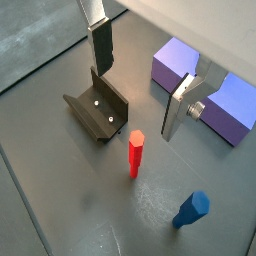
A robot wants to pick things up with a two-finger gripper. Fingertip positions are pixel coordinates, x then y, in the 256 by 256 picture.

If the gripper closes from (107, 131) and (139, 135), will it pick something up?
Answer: No

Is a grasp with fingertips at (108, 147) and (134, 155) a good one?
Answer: No

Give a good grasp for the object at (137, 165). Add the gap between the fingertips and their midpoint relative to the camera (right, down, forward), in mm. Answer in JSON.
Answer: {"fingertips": [[122, 150], [149, 154]], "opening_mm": 43, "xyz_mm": [17, 29, 248]}

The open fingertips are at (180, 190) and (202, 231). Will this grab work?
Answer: Yes

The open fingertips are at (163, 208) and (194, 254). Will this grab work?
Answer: No

